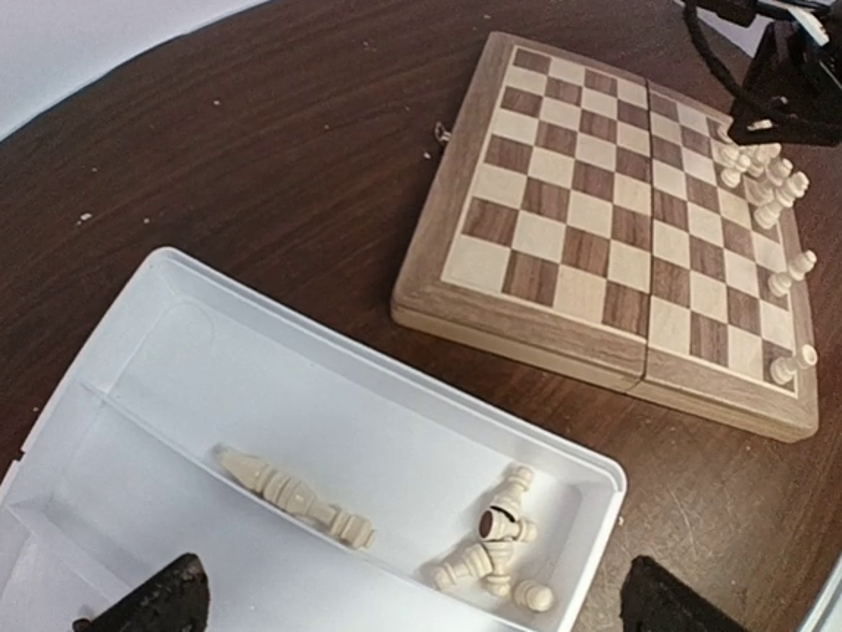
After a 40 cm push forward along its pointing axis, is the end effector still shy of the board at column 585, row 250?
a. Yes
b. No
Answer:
b. No
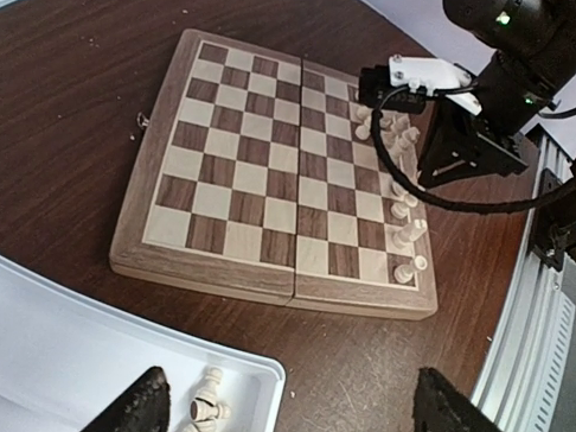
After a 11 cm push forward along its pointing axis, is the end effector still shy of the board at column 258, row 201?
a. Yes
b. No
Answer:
a. Yes
